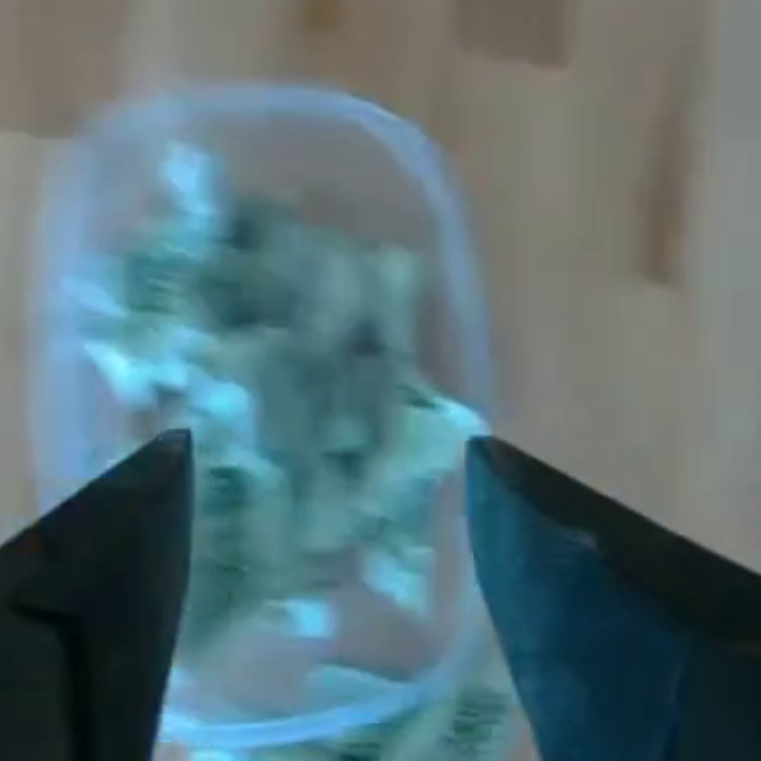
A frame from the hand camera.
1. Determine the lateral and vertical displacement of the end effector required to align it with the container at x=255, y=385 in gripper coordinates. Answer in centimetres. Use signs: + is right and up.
-1.5, -2.7
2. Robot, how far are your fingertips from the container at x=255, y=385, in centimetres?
10.3
